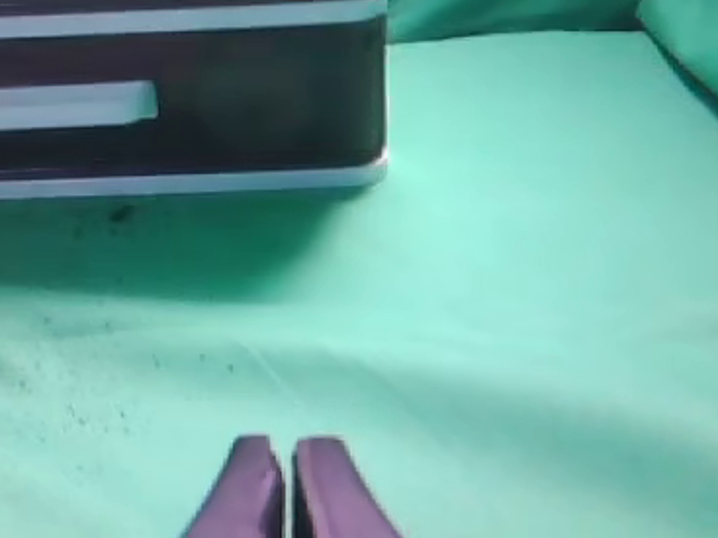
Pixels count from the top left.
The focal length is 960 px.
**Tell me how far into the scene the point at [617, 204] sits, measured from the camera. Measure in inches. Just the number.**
18.1

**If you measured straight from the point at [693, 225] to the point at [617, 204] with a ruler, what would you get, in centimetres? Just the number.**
3.5

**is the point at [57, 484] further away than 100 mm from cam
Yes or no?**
Yes.

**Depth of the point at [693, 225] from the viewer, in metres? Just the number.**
0.442

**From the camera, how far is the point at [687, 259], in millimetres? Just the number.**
422

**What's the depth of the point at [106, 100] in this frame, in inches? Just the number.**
17.8

